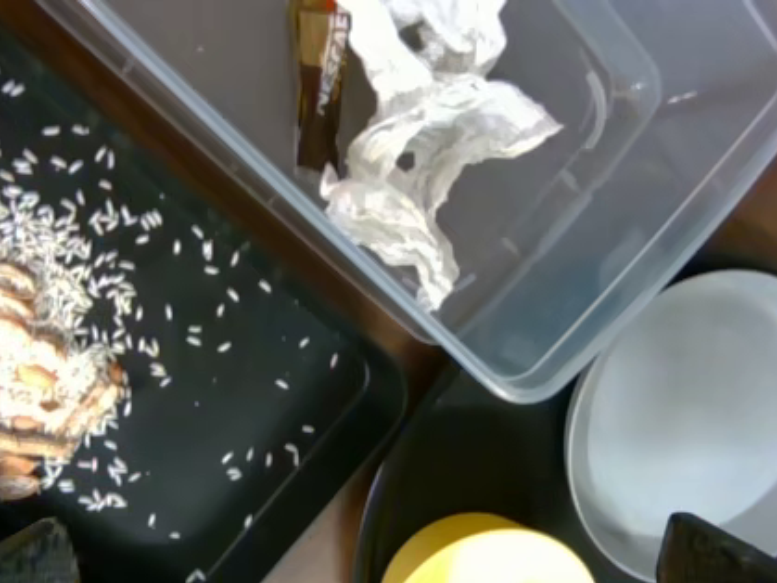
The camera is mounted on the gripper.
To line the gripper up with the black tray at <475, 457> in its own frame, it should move 5.6cm right and 13.5cm down.
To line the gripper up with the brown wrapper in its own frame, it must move 7.6cm up.
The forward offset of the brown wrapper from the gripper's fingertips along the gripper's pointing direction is 20.7cm.
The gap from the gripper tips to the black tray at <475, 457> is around 24.8cm.
